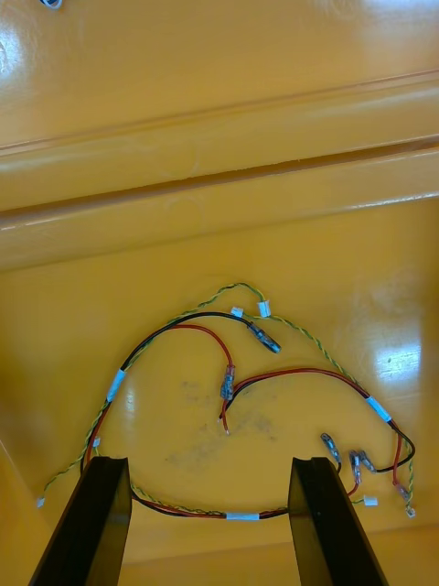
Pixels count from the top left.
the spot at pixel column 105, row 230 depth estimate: 11.0 centimeters
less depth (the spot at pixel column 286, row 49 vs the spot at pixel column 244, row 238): The spot at pixel column 286, row 49
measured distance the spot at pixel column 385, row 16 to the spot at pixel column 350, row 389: 18.6 centimeters
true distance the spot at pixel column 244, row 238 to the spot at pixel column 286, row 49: 8.1 centimeters
